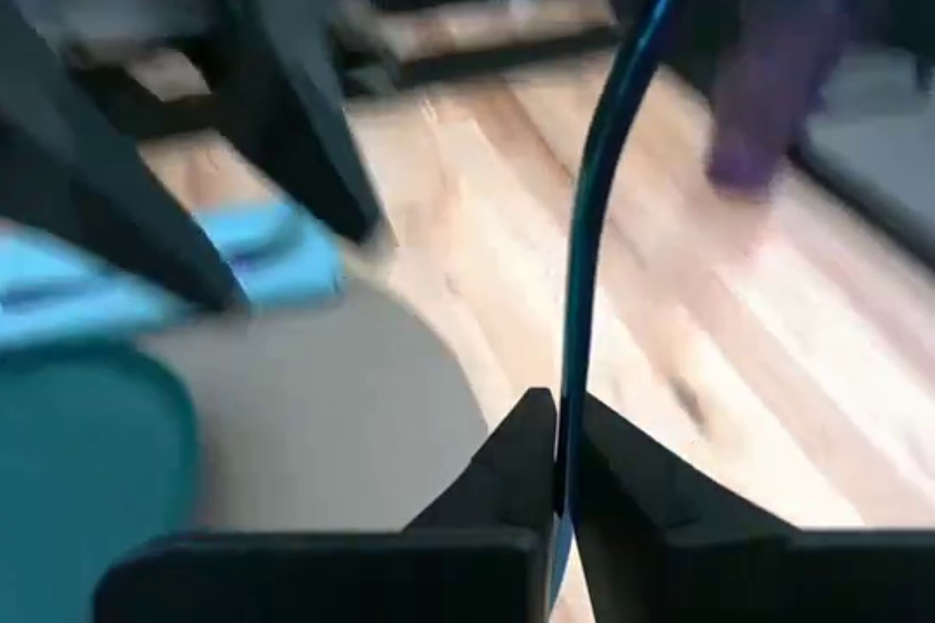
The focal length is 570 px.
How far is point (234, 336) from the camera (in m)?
0.37
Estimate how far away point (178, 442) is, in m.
0.30
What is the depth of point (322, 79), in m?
0.14
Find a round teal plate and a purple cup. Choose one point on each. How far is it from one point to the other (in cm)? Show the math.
Round teal plate: at (67, 415), depth: about 31.3 cm
Purple cup: at (798, 28), depth: about 35.9 cm
Offset in the image plane: about 49.7 cm
Depth offset = 35.9 - 31.3 = 4.6 cm
Straight-line distance = sqrt(offset in the image plane^2 + depth offset^2) = sqrt(49.7^2 + 4.6^2) = 49.9 cm
